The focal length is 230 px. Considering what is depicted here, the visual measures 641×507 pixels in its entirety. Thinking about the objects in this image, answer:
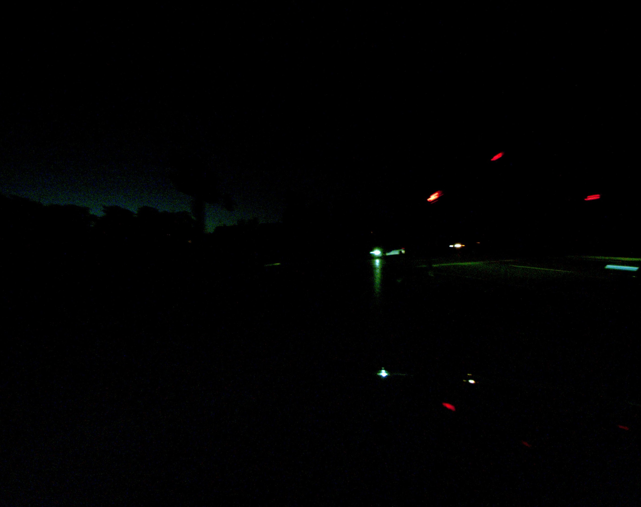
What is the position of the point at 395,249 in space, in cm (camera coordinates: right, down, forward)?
(879, -82, 2682)

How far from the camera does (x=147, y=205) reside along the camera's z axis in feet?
207

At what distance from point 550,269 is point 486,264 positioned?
352cm

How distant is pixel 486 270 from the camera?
1187 cm

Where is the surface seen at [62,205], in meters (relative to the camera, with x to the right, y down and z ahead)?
(-46.11, -8.93, 39.99)

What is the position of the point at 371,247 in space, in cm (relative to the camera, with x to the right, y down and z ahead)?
(890, -146, 4044)

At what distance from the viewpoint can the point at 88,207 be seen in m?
41.3

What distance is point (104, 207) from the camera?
3753cm

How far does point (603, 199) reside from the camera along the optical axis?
42.5 feet

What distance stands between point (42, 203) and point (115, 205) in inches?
524

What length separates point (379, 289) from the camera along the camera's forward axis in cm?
883

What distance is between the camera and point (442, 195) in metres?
47.8

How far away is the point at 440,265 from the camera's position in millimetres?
15054

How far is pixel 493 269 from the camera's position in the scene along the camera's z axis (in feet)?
40.1
